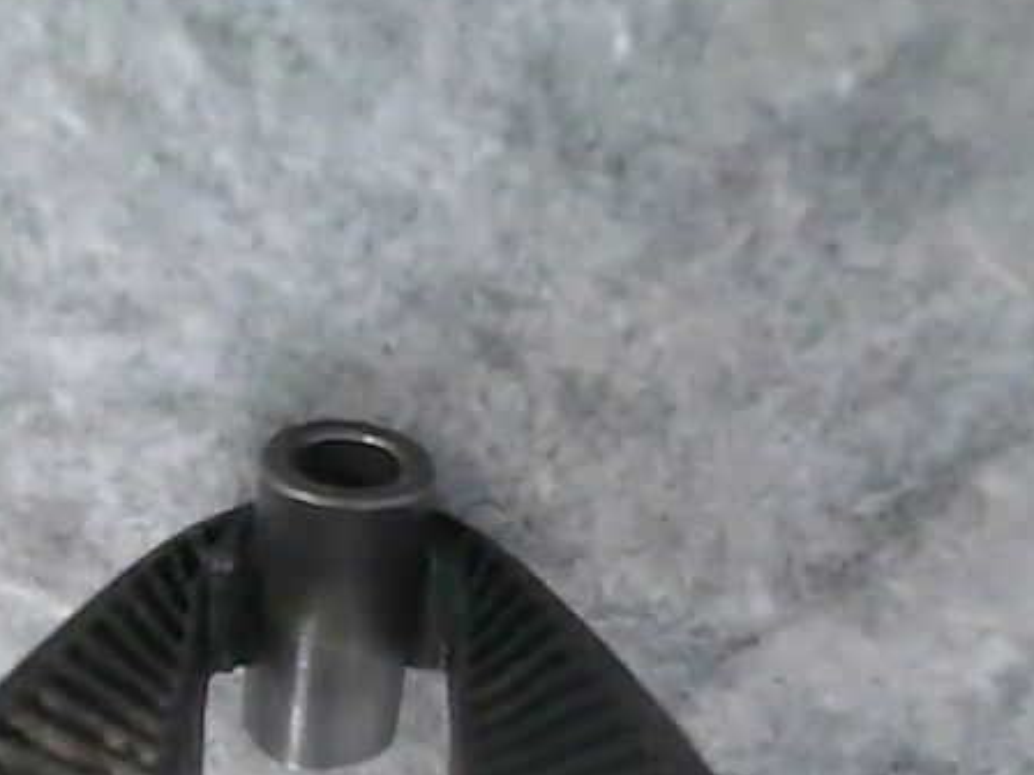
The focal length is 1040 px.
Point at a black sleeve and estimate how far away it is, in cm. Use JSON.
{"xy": [338, 617], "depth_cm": 10.6}
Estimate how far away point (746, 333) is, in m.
0.109
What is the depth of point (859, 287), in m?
0.107
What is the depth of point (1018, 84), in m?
0.099
